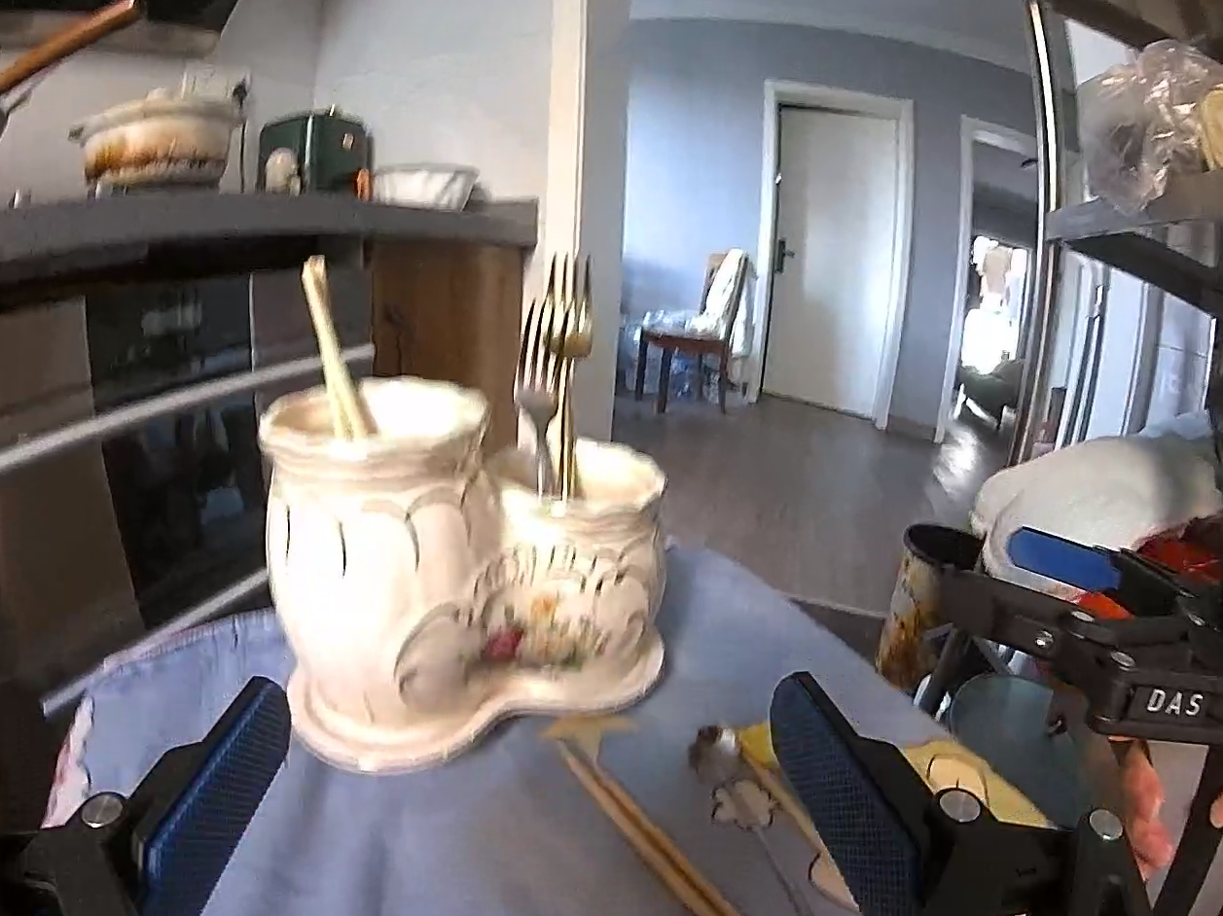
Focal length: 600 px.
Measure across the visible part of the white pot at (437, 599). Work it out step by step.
Actual size ≈ 14.6 cm
Edge pixels: (457, 387), (479, 734)
Size in the image = √((479 − 457)² + (734 − 387)²) = 348 px
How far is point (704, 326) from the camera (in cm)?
303.1
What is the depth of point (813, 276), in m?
3.173
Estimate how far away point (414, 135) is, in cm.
105.3
